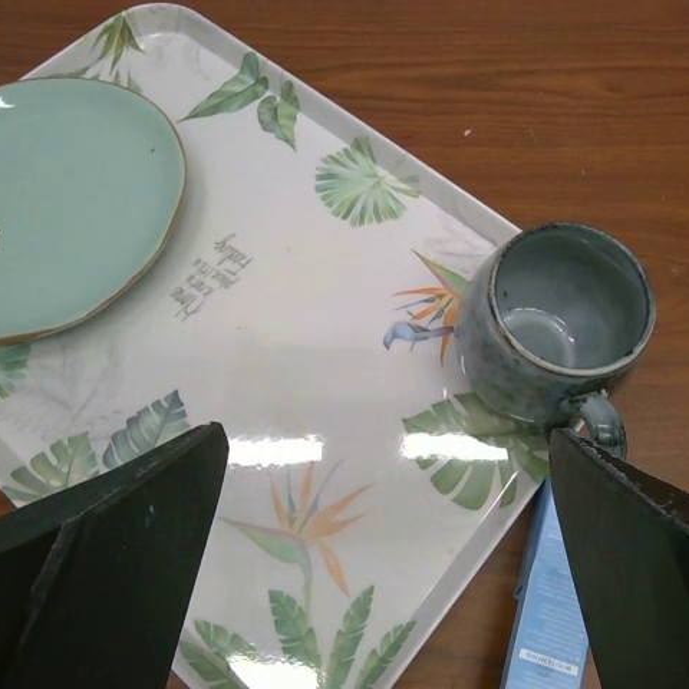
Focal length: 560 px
If you cut the picture in two and binned the half with the grey mug, which half, left or right, did you bin?
A) right B) left
Answer: A)
If the robot turns its camera a little to the right, does the grey mug move toward the middle of the view?
A) yes B) no
Answer: A)
